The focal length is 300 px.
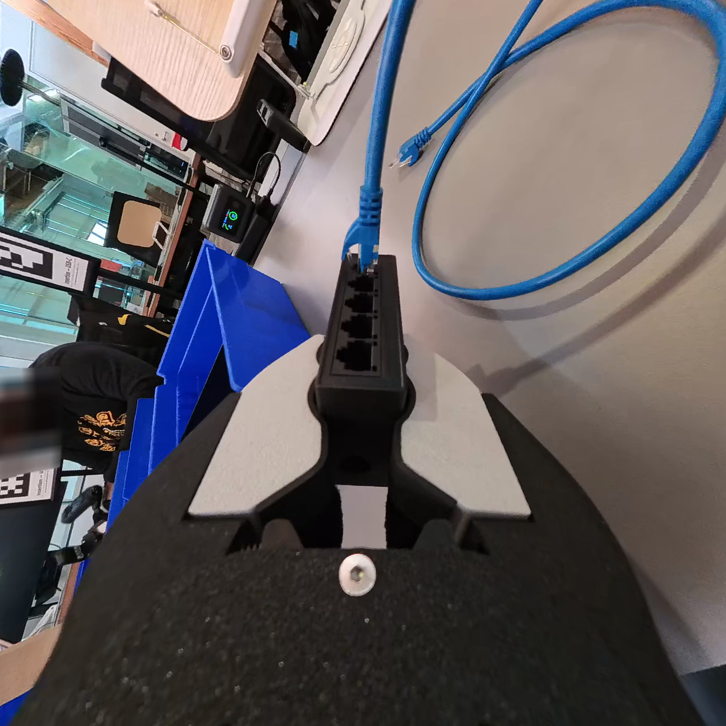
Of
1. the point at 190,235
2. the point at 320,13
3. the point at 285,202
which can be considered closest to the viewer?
the point at 285,202

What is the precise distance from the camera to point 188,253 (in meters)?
2.315

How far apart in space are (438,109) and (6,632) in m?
3.942

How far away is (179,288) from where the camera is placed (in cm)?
247.7

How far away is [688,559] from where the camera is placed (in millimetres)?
101

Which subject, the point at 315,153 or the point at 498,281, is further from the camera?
the point at 315,153

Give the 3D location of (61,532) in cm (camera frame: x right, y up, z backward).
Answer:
(-327.6, -183.6, -330.5)

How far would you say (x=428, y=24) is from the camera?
0.931 ft

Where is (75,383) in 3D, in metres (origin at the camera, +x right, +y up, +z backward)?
(-0.879, -0.062, -0.932)

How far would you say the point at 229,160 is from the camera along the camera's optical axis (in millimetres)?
1569

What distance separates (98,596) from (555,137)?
25.0 cm

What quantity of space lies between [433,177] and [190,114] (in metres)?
0.322

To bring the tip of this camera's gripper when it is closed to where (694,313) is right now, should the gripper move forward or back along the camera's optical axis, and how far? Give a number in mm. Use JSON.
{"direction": "back", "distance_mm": 30}

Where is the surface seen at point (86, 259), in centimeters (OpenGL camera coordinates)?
(-71.4, 26.8, -78.7)

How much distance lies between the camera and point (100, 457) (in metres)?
1.151

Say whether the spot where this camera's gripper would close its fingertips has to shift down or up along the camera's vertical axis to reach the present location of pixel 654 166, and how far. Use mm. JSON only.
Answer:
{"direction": "up", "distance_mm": 74}

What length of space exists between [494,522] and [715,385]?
108 millimetres

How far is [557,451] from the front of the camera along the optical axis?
0.136 metres

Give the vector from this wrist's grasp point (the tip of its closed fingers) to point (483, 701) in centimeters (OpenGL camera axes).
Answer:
(1.6, -5.2, 10.5)

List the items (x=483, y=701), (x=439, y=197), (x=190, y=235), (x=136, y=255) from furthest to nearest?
(x=136, y=255) > (x=190, y=235) > (x=439, y=197) > (x=483, y=701)

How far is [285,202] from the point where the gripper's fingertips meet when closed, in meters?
0.438

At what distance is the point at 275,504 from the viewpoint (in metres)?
0.064

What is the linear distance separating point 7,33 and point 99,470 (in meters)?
5.941

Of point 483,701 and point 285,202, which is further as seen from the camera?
point 285,202

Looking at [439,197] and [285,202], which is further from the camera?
[285,202]

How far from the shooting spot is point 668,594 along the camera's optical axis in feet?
0.339

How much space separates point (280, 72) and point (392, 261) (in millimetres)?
433
